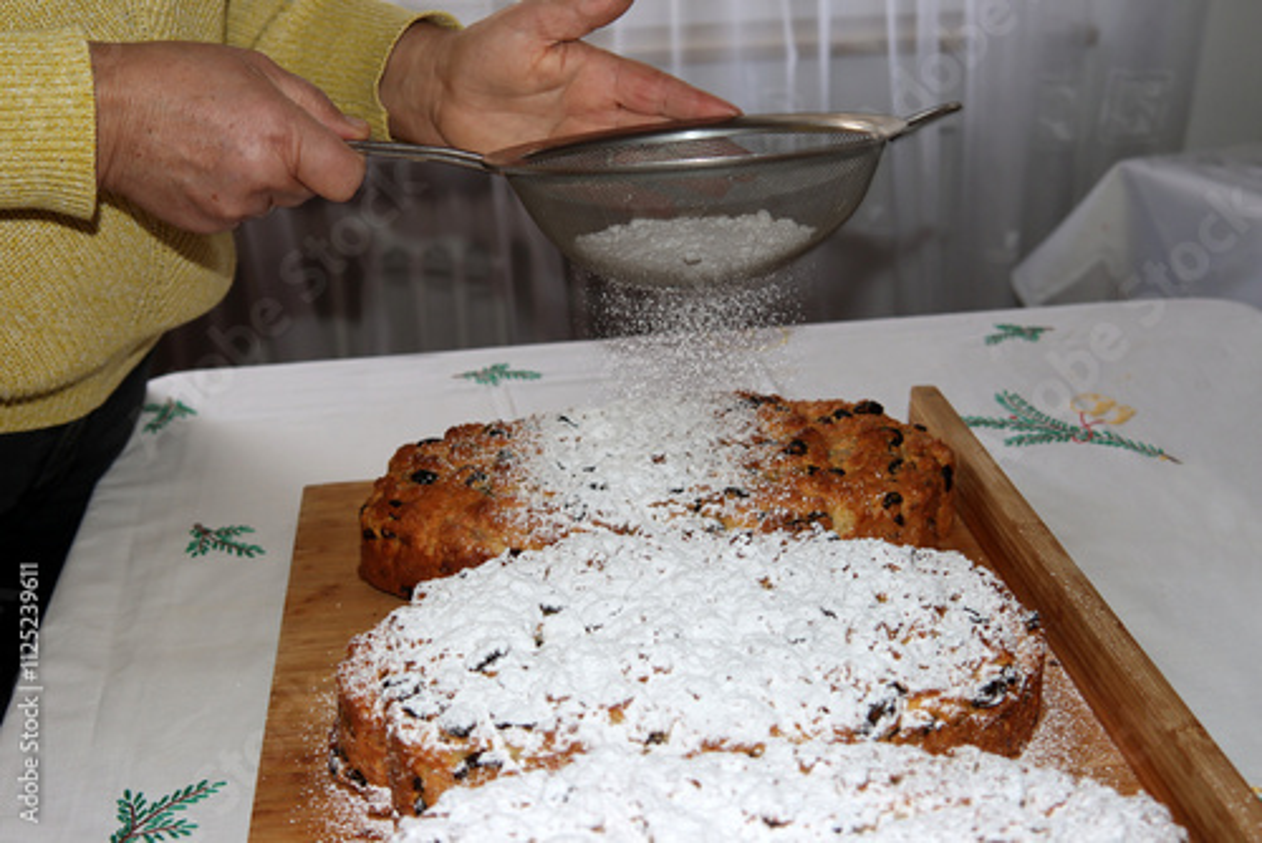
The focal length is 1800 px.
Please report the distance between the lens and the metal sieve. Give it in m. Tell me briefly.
I'd estimate 0.809 metres.
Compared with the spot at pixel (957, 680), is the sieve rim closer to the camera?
no
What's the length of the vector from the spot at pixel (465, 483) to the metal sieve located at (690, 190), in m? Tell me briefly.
It's about 0.165 metres.
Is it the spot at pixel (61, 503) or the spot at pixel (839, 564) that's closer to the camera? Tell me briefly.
It looks like the spot at pixel (839, 564) is nearer.
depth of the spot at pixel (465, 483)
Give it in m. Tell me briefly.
The depth is 0.796 metres.
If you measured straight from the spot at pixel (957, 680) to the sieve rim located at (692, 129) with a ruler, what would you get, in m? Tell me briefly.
Looks like 0.324 metres.
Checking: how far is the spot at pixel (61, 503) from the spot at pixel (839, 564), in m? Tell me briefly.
Somewhere around 0.379 metres.
